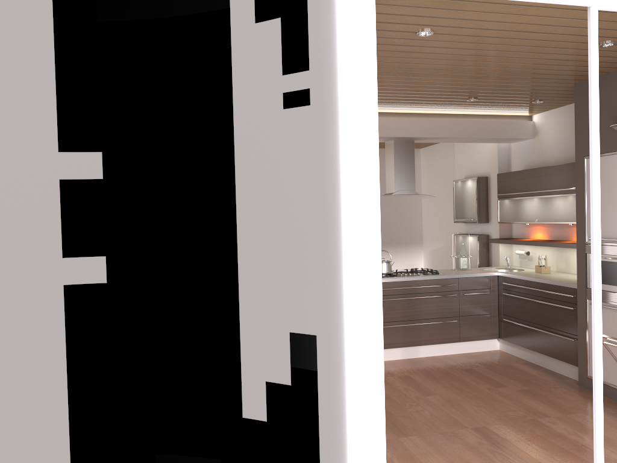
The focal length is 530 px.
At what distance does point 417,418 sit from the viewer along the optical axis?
164 inches

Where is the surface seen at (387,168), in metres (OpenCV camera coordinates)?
(0.90, -0.71, 6.06)

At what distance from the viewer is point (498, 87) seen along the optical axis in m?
4.80

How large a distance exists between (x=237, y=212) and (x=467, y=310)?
4.59 m

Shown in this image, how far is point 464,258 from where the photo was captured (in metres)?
6.32

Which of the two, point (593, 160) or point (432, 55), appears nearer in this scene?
point (593, 160)

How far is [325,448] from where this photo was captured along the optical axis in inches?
80.9

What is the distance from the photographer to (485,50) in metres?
3.70

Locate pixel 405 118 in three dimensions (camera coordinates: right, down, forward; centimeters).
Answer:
(107, -124, 585)

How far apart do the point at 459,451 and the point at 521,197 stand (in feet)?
11.0

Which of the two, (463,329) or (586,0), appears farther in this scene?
(463,329)

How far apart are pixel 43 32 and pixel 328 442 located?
70.2 inches

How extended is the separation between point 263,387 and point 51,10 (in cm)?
151

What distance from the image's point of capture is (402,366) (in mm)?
5596

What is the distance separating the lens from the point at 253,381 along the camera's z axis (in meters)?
1.98

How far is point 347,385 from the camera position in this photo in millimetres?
2071

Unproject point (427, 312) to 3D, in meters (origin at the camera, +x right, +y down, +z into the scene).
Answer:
(1.30, 0.89, 5.84)

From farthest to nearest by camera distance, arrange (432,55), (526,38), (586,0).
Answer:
(432,55) → (526,38) → (586,0)

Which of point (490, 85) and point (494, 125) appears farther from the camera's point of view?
point (494, 125)

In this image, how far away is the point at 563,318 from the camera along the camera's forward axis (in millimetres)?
5045

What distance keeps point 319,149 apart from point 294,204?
0.23 metres

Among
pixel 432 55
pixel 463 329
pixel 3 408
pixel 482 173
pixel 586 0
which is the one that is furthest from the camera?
pixel 482 173

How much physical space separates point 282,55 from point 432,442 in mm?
2891
